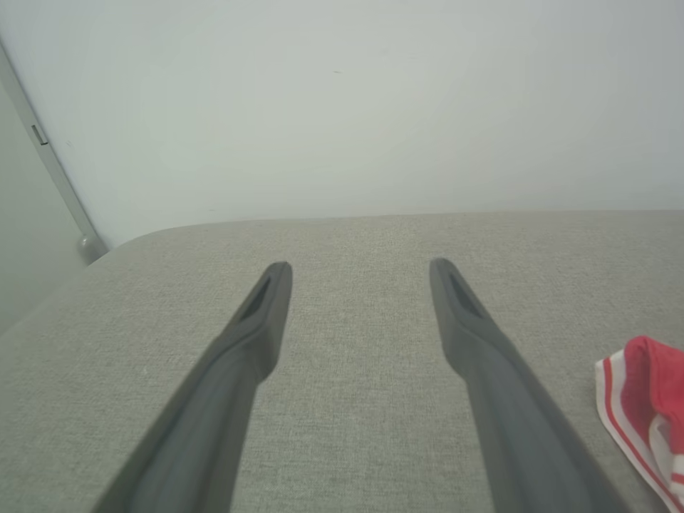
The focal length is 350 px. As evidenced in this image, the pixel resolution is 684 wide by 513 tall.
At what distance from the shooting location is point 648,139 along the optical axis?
500mm

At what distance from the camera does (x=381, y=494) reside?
0.177 metres

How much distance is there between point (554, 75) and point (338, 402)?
1.809ft

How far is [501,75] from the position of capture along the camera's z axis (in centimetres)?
49.3

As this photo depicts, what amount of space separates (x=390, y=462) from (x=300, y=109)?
53.4 centimetres

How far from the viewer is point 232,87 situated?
576mm

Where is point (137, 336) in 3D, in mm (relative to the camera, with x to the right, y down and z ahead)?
(-168, 66, 305)

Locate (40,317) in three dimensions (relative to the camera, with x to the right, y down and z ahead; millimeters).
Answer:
(-295, 60, 362)

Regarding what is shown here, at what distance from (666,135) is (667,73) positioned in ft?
0.323

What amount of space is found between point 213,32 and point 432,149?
38.8cm

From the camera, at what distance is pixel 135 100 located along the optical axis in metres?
0.616

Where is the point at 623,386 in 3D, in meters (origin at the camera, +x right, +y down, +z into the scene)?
(0.149, 0.069, 0.168)

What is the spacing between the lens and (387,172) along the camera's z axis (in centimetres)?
60.8

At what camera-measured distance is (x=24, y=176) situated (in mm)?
655

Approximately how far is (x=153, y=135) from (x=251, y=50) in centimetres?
24.6

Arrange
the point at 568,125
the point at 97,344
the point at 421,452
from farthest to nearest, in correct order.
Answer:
1. the point at 568,125
2. the point at 97,344
3. the point at 421,452

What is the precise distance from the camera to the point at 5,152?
0.622 meters

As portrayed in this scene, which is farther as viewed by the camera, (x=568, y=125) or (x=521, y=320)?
(x=568, y=125)

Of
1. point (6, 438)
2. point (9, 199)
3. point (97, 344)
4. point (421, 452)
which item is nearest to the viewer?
point (421, 452)

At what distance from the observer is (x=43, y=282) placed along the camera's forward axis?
698mm

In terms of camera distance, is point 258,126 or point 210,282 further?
point 258,126

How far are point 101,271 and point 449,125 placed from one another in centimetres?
52.3
